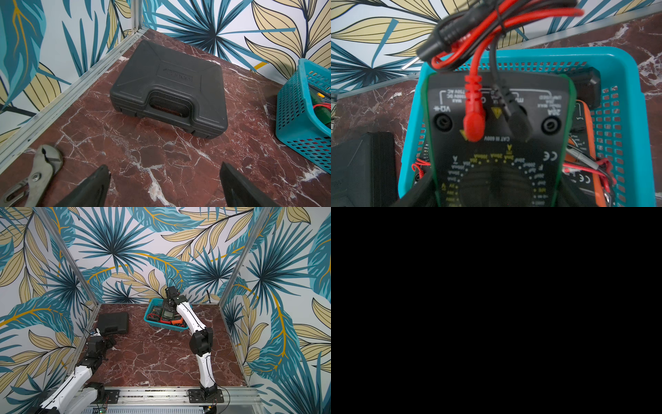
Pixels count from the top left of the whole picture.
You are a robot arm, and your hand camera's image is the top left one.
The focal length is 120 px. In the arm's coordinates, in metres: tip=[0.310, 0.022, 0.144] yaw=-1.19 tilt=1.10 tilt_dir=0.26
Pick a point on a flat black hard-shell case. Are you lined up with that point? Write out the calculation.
Flat black hard-shell case: at (168, 89)
Going straight down, the gripper lands at: (147, 180)
Offset right in the picture ≈ 0.022 m
Offset up in the picture ≈ 0.142 m
Picture right, in the arm's axes = (cos(yaw), sin(yaw)) = (cos(-1.19), sin(-1.19)) = (0.372, -0.928)
Picture up, in the arm's axes = (-sin(yaw), cos(yaw)) = (0.928, 0.372)
Move = offset right * picture right + offset up * picture up = 0.022 * (0.372, -0.928) + 0.142 * (0.928, 0.372) = (0.140, 0.032) m
Goal = tip + move = (0.310, 0.022) + (0.140, 0.032) = (0.450, 0.054) m
Distance to move = sqrt(0.140^2 + 0.032^2) = 0.144 m
Lined up (within 0.02 m)? 0.144 >= 0.02, so no
